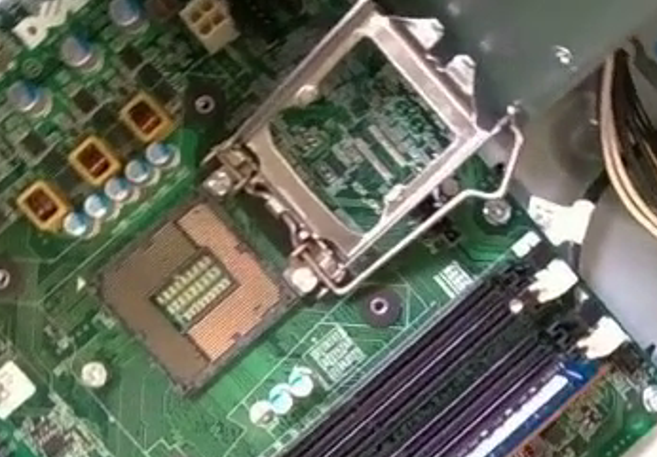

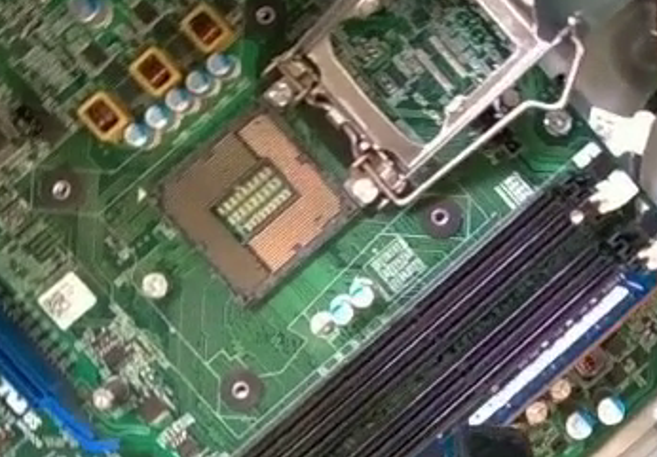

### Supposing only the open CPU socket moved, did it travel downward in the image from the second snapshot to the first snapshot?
yes

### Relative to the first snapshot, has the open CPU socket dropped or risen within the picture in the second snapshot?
risen

